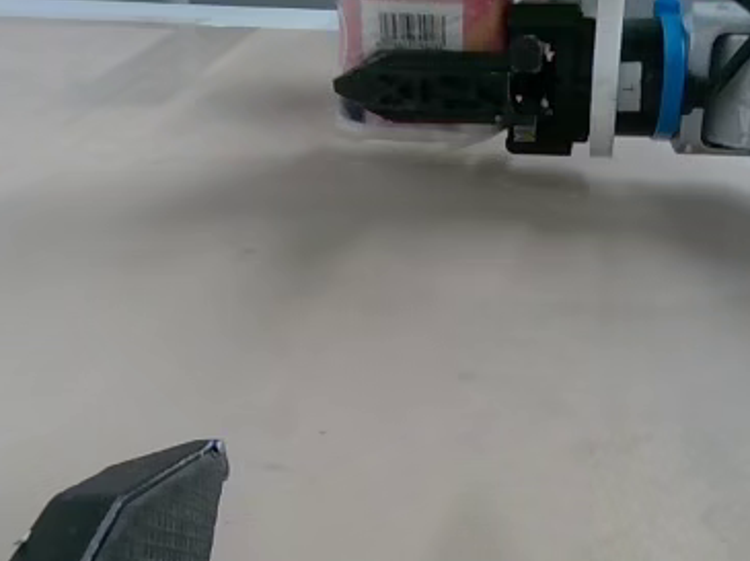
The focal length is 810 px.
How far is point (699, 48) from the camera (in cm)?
32.2
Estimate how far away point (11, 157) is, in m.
0.377
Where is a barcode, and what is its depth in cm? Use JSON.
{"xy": [405, 29], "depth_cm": 32.8}
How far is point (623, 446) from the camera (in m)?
0.203
